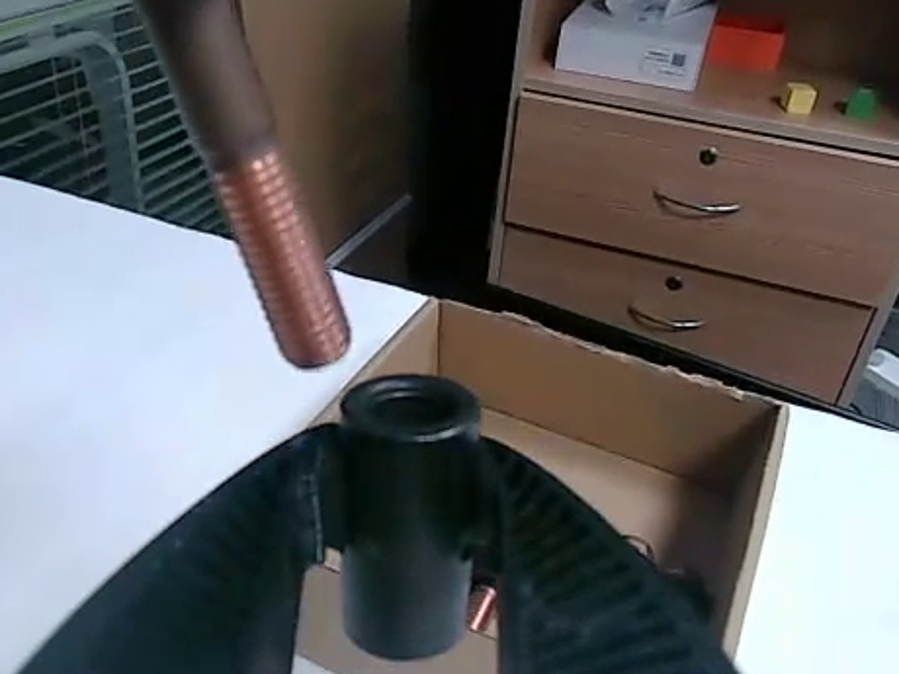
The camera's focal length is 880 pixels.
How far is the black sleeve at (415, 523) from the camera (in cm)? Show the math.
Physical size ≈ 4.3 cm
Opposite edges: (414, 659), (418, 376)
Size in pixels = √((418 − 414)² + (659 − 376)²) = 283 px
Depth = focal length × physical size ÷ size in pixels = 880 × 4.3 ÷ 283 = 13.4 cm
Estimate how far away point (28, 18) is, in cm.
93.5
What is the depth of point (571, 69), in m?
1.19
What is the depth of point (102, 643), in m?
0.09
